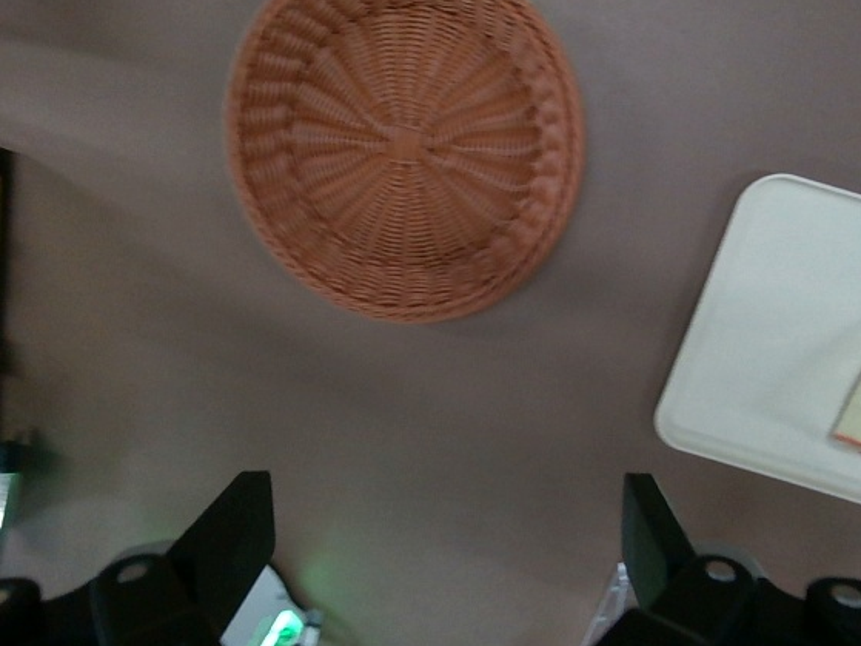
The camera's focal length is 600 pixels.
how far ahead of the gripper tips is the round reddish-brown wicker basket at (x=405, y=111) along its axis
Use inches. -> The gripper's remaining advance to be level with the round reddish-brown wicker basket is 14.3 inches.
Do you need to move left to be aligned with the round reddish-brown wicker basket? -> Yes.
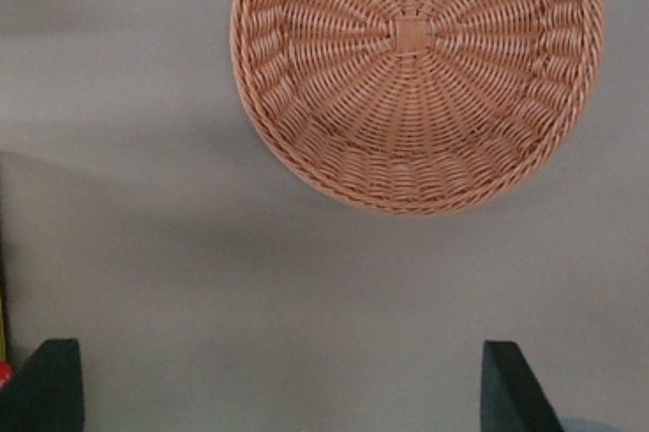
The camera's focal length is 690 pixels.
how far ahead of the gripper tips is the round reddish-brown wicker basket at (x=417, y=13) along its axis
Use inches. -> The gripper's remaining advance to be level with the round reddish-brown wicker basket is 16.8 inches.
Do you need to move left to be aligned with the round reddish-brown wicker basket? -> No.
